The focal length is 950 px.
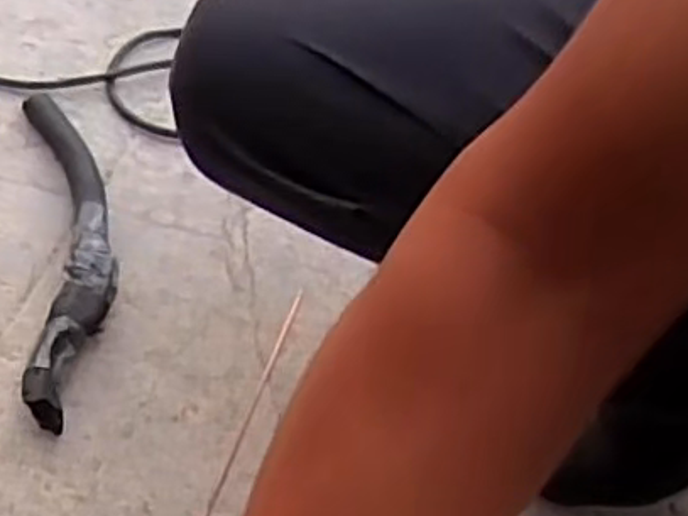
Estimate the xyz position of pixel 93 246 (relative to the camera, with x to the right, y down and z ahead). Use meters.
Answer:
(-0.181, -0.008, 0.677)

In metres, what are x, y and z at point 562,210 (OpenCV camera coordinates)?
(0.059, -0.014, 0.301)

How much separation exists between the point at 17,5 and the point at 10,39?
0.047 meters

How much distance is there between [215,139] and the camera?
0.487 m

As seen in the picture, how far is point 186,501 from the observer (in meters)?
0.628

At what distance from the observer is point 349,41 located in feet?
1.526

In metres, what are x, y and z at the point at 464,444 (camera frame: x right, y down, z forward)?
(0.035, 0.059, 0.327)

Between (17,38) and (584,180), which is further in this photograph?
(17,38)

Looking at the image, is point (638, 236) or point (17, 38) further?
point (17, 38)

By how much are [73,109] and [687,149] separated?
608 mm

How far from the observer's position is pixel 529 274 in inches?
12.23

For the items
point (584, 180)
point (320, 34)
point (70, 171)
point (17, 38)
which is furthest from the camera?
point (17, 38)

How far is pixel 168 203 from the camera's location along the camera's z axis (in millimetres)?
764

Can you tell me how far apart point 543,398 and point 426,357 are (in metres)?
0.041

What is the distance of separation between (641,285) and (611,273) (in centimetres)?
1.0

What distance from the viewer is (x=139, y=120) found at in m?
0.808

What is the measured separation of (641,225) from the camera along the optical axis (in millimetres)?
304

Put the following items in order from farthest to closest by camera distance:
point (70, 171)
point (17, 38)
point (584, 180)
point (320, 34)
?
point (17, 38)
point (70, 171)
point (320, 34)
point (584, 180)

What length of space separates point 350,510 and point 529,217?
11.1 centimetres

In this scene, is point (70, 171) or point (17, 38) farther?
point (17, 38)

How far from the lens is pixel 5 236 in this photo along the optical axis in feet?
2.307

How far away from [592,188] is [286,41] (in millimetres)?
209

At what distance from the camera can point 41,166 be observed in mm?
750
